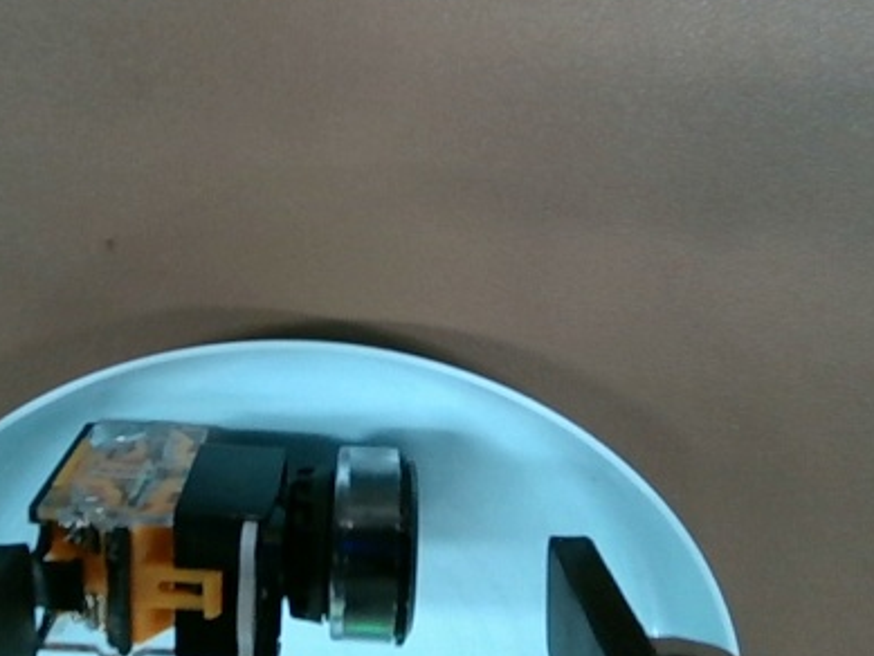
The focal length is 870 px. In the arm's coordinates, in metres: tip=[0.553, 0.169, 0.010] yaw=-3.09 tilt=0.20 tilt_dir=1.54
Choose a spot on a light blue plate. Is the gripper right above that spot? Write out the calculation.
Light blue plate: at (511, 477)
Spot straight below the gripper: (296, 556)
Offset right in the image: about 0.043 m
Offset up in the image: about 0.006 m
Image right, in the arm's axes = (cos(yaw), sin(yaw)) = (cos(-3.09), sin(-3.09)) = (-0.999, -0.052)
Image up, in the arm's axes = (-sin(yaw), cos(yaw)) = (0.052, -0.999)
Move = offset right * image right + offset up * image up = 0.043 * (-0.999, -0.052) + 0.006 * (0.052, -0.999) = (-0.043, -0.008) m
Goal = tip + move = (0.553, 0.169) + (-0.043, -0.008) = (0.510, 0.161) m
Length of the move = sqrt((-0.043)^2 + (-0.008)^2) = 0.044 m
Lined up (within 0.02 m)? 0.044 >= 0.02, so no
